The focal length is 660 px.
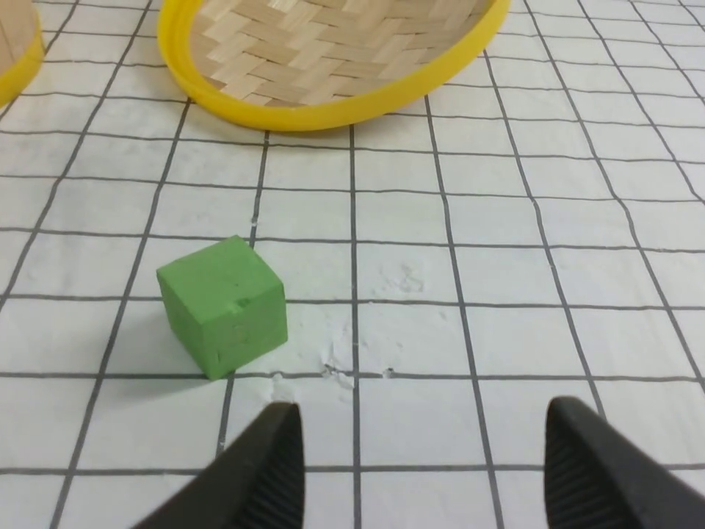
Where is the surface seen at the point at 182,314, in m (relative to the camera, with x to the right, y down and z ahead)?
(-0.061, 0.018, 0.247)

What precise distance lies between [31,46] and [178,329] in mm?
247

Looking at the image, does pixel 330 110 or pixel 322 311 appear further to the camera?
pixel 330 110

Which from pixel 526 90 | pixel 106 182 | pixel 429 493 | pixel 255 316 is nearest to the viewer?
pixel 429 493

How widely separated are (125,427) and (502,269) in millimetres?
174

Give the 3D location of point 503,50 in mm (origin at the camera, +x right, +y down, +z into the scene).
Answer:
(109, -154, 477)

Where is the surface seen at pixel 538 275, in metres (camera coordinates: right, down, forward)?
(0.087, 0.005, 0.308)

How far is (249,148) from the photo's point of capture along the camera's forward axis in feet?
1.217

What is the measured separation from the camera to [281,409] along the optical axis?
0.365 feet

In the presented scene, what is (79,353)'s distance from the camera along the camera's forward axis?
265 mm

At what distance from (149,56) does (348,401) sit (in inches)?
11.49

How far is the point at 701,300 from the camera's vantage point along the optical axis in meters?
0.299

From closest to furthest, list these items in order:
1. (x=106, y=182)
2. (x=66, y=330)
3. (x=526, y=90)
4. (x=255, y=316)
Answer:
(x=255, y=316) → (x=66, y=330) → (x=106, y=182) → (x=526, y=90)

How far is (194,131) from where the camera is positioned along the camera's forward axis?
380mm

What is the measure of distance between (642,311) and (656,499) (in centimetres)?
23.3

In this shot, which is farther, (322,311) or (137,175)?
(137,175)

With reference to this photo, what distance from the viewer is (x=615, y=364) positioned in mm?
270

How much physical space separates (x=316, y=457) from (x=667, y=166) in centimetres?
27.4

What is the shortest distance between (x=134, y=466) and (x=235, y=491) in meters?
0.161

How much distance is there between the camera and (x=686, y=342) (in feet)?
0.919

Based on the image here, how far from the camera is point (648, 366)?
27.0cm

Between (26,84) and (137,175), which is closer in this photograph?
(137,175)

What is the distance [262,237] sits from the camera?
319 millimetres
